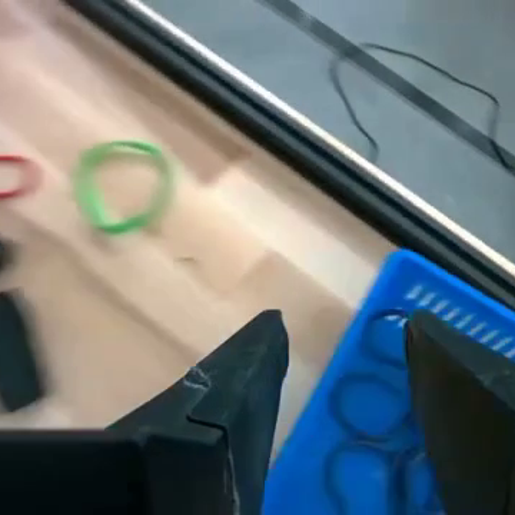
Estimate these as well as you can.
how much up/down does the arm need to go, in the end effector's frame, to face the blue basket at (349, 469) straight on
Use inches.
Down 4.8in
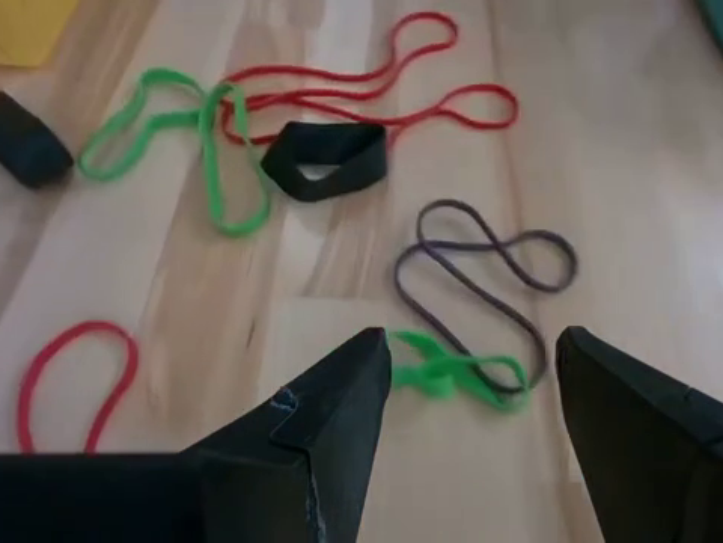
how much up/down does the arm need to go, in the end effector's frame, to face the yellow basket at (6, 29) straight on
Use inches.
Up 3.0in
